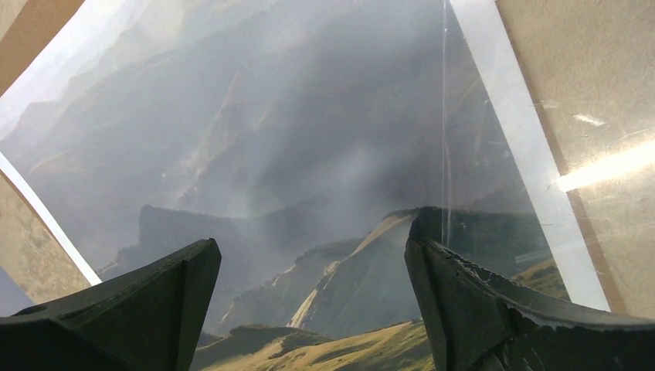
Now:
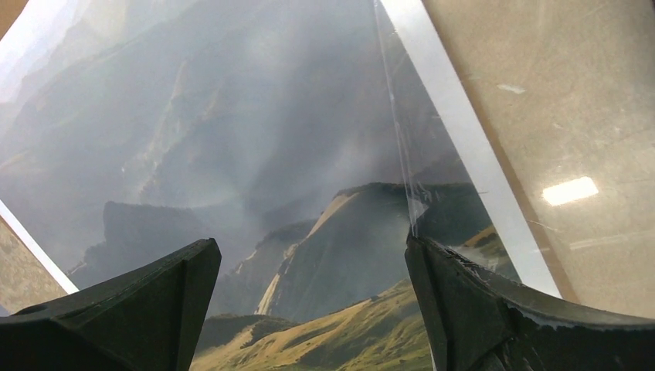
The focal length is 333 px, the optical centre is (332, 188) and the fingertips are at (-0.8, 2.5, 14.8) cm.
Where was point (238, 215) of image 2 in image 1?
[279, 228]
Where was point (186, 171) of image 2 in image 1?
[229, 181]
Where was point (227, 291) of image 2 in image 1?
[260, 302]
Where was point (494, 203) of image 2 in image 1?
[557, 235]
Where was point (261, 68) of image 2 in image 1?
[320, 83]
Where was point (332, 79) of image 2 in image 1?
[395, 99]
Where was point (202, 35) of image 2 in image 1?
[261, 46]
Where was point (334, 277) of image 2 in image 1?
[375, 297]
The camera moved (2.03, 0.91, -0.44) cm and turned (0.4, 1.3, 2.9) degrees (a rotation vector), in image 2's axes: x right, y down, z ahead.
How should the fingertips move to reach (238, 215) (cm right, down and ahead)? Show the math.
Match in image 1: (279, 228)
Lens distortion: small
With the camera's turn undone = (279, 228) rotated by (-0.4, -1.3, -2.9) degrees = (273, 233)
Disparity in x = 273 - 238 = 35 px
Pixels from centre = 273 - 332 = -59 px
Depth = (focal length × move right - pixels from centre × move ahead) / disparity = (333 × 2.03 - (-59) × (-0.44)) / 35 = (675.99 - 25.96) / 35 = 650.03 / 35 = 18.6 cm
Right of the camera = (x - centre x) × depth / focal length = (238 - 332) × 18.6 / 333 = -5.3 cm
Down from the camera = (y - centre y) × depth / focal length = (215 - 188) × 18.6 / 333 = 1.5 cm
Offset = (right, down, depth) - fingertips = (-5.3, 1.5, 18.6) - (-0.8, 2.5, 14.8) = (-4.5, -1.0, 3.8) cm
Would the fingertips close on that exact spot? no
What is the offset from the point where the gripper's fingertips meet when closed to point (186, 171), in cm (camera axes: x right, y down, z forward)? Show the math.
Match in image 1: (229, 181)
Lens distortion: small
With the camera's turn undone = (229, 181) rotated by (-0.4, -1.3, -2.9) degrees = (221, 189)
Disparity in x = 221 - 186 = 35 px
Pixels from centre = 221 - 332 = -111 px
Depth = (focal length × move right - pixels from centre × move ahead) / disparity = (333 × 2.03 - (-111) × (-0.44)) / 35 = (675.99 - 48.84) / 35 = 627.15 / 35 = 17.9 cm
Right of the camera = (x - centre x) × depth / focal length = (186 - 332) × 17.9 / 333 = -7.8 cm
Down from the camera = (y - centre y) × depth / focal length = (171 - 188) × 17.9 / 333 = -0.9 cm
Offset = (right, down, depth) - fingertips = (-7.8, -0.9, 17.9) - (-0.8, 2.5, 14.8) = (-7.0, -3.4, 3.1) cm
Would the fingertips close on that exact spot? no
